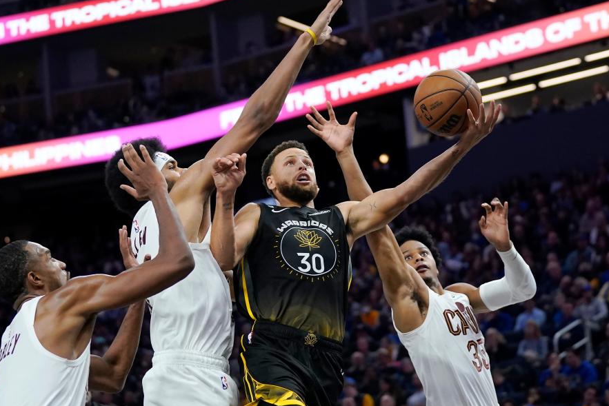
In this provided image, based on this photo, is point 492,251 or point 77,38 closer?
point 492,251

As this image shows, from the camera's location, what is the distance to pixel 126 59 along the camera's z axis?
27.5m

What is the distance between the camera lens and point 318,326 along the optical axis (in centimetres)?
426

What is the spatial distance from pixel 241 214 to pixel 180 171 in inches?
18.1

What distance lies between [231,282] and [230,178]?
0.80 metres

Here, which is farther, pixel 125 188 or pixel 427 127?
pixel 427 127

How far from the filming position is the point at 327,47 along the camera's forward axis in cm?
2145

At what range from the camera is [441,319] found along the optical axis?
527 centimetres

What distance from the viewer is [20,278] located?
383 centimetres

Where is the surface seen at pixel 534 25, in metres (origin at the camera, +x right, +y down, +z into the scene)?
(4.48, -3.47, 16.53)

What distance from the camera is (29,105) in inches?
985

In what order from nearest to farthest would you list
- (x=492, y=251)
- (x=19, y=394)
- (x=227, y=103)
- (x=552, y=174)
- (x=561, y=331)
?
(x=19, y=394)
(x=561, y=331)
(x=492, y=251)
(x=552, y=174)
(x=227, y=103)

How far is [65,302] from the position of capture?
3.51m

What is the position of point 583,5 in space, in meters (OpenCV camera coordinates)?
(5.30, -3.75, 16.13)

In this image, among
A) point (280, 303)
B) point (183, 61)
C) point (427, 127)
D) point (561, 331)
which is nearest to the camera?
point (280, 303)

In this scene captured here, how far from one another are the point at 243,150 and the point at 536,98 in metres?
14.1

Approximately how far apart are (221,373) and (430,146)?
1447 centimetres

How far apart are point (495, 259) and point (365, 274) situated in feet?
8.69

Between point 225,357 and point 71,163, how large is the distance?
18.0m

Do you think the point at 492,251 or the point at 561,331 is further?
the point at 492,251

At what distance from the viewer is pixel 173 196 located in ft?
13.8

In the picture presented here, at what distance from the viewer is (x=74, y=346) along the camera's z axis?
3.55 meters

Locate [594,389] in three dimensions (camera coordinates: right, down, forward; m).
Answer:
(3.17, 2.05, 9.29)
